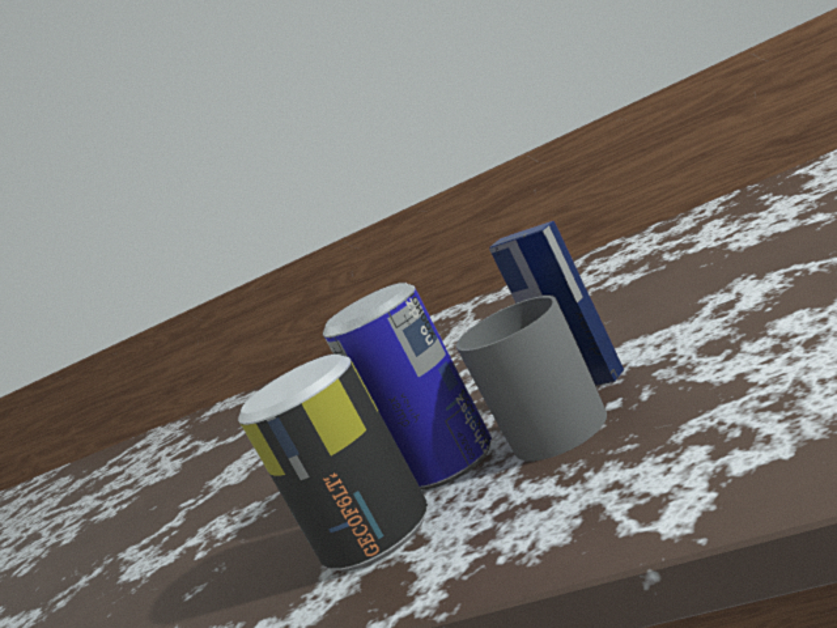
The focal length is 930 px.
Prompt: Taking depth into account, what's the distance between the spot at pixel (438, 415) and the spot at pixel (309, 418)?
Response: 99 millimetres.

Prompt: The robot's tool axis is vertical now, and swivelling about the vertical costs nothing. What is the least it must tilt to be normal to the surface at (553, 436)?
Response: 88 degrees.

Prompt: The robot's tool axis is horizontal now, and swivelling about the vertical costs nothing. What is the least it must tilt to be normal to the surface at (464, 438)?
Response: 0 degrees.

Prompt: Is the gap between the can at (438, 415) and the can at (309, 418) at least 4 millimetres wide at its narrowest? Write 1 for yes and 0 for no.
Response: 1

